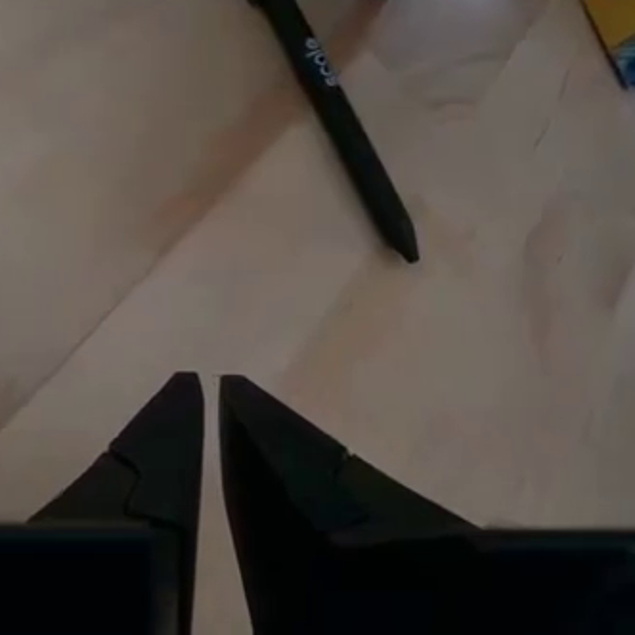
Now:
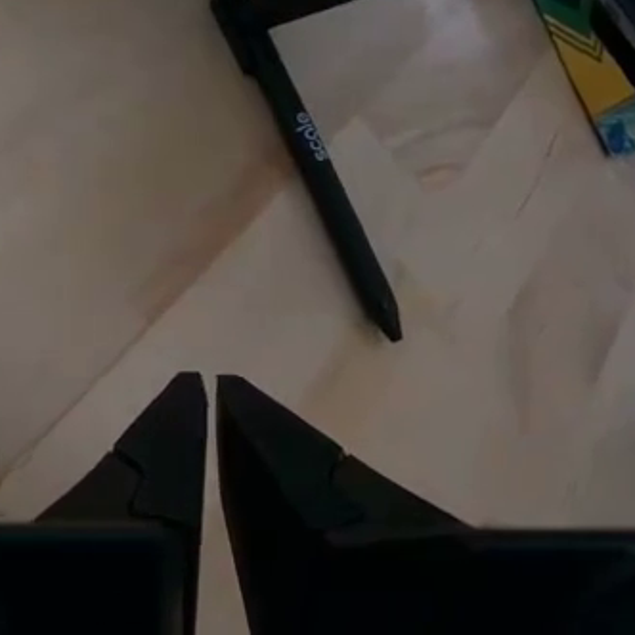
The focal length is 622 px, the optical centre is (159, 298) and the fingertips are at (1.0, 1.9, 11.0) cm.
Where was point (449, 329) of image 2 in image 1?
[466, 256]
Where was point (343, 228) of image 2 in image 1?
[357, 156]
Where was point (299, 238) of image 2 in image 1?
[312, 169]
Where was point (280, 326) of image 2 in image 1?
[293, 256]
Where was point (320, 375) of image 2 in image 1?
[334, 307]
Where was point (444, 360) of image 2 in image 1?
[461, 287]
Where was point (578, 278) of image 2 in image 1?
[595, 210]
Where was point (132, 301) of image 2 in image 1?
[141, 237]
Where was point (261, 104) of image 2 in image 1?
[267, 32]
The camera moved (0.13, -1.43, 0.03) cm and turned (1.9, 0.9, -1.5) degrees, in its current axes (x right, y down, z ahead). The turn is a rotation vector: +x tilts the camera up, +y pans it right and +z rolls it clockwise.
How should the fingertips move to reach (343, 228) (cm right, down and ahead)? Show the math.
Match in image 1: (357, 156)
Lens distortion: small
Without the rotation = (357, 156) rotated by (-1.9, -0.9, 1.5) degrees = (348, 183)
Shift in y = 183 - 228 = -45 px
Pixels from centre = 183 - 298 = -115 px
Depth = (focal length × move down - pixels from centre × move ahead) / shift = (622 × (-1.43) - (-115) × 0.03) / (-45) = (-889.46 - (-3.45)) / (-45) = -886.01 / (-45) = 19.7 cm
Right of the camera = (x - centre x) × depth / focal length = (343 - 159) × 19.7 / 622 = 5.8 cm
Down from the camera = (y - centre y) × depth / focal length = (228 - 298) × 19.7 / 622 = -2.2 cm
Offset = (right, down, depth) - fingertips = (5.8, -2.2, 19.7) - (1.0, 1.9, 11.0) = (4.8, -4.1, 8.7) cm
Is that point where the fingertips would close? no
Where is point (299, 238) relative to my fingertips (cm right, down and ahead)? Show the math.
Match in image 1: (312, 169)
Lens distortion: small
Without the rotation = (312, 169) rotated by (-1.9, -0.9, 1.5) degrees = (304, 195)
Shift in y = 195 - 238 = -43 px
Pixels from centre = 195 - 298 = -103 px
Depth = (focal length × move down - pixels from centre × move ahead) / shift = (622 × (-1.43) - (-103) × 0.03) / (-43) = (-889.46 - (-3.09)) / (-43) = -886.37 / (-43) = 20.6 cm
Right of the camera = (x - centre x) × depth / focal length = (299 - 159) × 20.6 / 622 = 4.6 cm
Down from the camera = (y - centre y) × depth / focal length = (238 - 298) × 20.6 / 622 = -2.0 cm
Offset = (right, down, depth) - fingertips = (4.6, -2.0, 20.6) - (1.0, 1.9, 11.0) = (3.6, -3.9, 9.6) cm
Is that point where the fingertips would close? no
